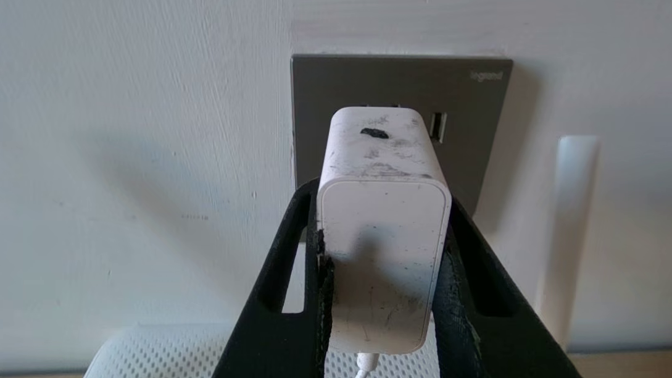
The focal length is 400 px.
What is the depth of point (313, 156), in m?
0.177
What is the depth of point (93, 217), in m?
0.194
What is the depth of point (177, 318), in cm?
23.3
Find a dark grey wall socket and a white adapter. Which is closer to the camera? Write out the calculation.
Dark grey wall socket: pixel (450, 87), depth ≈ 16.4 cm
White adapter: pixel (384, 195), depth ≈ 8.8 cm
Compare the depths: 8.8 < 16.4
Answer: white adapter
